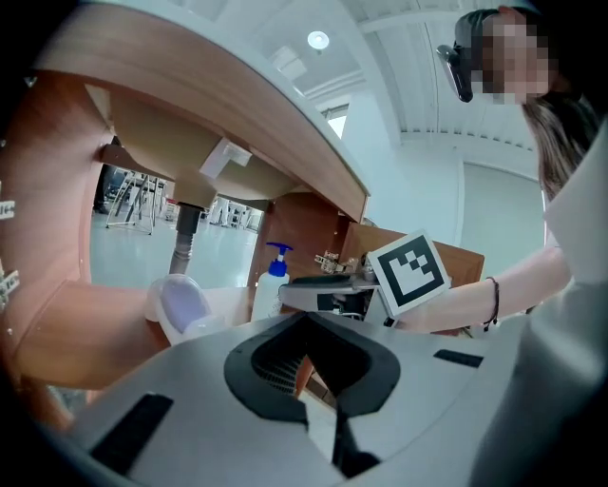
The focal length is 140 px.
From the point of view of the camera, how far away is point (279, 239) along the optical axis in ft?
1.556

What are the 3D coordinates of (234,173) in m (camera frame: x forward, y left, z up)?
(0.189, 0.105, 0.100)

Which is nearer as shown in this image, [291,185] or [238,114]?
[238,114]

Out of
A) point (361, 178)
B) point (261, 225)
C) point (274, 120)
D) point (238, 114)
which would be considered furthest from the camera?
point (261, 225)

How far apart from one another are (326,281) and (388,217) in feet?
7.573

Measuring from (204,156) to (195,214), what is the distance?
109 millimetres

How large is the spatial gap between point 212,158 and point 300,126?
0.119 m

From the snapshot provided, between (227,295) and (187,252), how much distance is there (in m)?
0.152

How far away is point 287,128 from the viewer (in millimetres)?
124

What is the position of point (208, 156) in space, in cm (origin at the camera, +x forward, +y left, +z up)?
(14.9, 12.5, 10.9)

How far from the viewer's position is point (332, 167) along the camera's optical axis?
0.195 m

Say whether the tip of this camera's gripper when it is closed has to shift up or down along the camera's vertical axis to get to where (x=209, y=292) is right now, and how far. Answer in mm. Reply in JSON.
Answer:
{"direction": "down", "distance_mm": 70}

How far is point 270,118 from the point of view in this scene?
4.24 inches

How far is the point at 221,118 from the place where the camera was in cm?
8.0

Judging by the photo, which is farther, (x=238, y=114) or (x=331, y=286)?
(x=331, y=286)

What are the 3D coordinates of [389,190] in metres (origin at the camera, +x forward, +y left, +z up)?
(2.089, -1.369, 0.825)

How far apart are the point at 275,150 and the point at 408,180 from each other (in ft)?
8.514

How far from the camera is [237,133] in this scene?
9.3 cm

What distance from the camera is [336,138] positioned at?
0.179 m

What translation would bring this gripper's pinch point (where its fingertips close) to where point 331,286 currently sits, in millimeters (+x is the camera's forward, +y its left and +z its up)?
(47, -21, 2)

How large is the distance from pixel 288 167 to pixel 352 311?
16.9 centimetres

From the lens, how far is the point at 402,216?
193.8cm

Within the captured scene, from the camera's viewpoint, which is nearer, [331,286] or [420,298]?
[420,298]

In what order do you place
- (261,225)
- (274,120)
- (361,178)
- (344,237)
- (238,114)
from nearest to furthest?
(238,114) < (274,120) < (361,178) < (344,237) < (261,225)

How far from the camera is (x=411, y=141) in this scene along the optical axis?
70.71 inches

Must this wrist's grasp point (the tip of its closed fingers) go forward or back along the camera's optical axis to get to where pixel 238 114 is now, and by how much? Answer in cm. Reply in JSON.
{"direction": "back", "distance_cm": 2.2}

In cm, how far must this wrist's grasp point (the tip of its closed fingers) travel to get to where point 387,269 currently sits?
7.4
